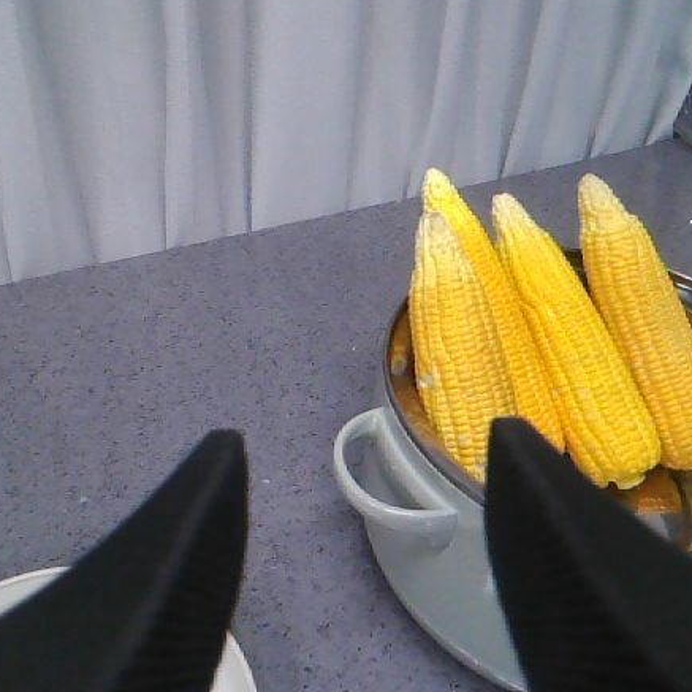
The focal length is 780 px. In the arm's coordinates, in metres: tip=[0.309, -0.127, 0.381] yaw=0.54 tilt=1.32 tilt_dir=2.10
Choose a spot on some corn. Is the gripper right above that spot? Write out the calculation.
Corn: pixel (612, 442)
Spot straight below the gripper: below the image
Offset right in the image: about 0.157 m
Offset up in the image: about 0.222 m
Image right, in the arm's axes = (cos(yaw), sin(yaw)) = (cos(0.54), sin(0.54)) = (0.858, 0.514)
Image up, in the arm's axes = (-sin(yaw), cos(yaw)) = (-0.514, 0.858)
Move = offset right * image right + offset up * image up = 0.157 * (0.858, 0.514) + 0.222 * (-0.514, 0.858) = (0.021, 0.271) m
Target = tip + move = (0.309, -0.127) + (0.021, 0.271) = (0.330, 0.144) m
Length of the move = sqrt(0.021^2 + 0.271^2) = 0.272 m
Lined up (within 0.02 m)? 0.272 >= 0.02, so no
